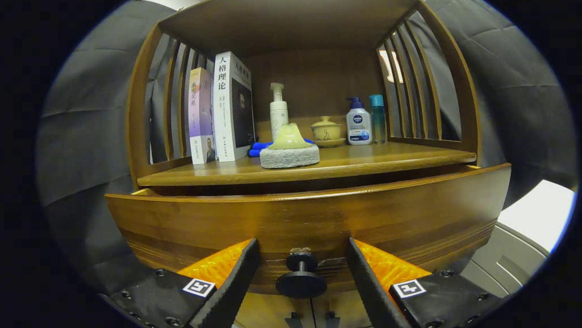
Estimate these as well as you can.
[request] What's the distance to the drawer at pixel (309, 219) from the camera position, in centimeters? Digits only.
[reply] 14.1
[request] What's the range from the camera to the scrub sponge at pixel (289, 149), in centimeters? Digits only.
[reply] 20.8
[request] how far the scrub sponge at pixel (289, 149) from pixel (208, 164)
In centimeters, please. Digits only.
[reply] 20.3
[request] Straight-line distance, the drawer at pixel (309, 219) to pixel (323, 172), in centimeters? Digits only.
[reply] 6.7
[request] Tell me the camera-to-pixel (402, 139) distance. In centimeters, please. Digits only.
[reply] 40.6
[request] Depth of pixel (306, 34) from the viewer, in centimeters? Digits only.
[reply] 39.3
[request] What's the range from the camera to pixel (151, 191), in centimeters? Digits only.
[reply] 21.8
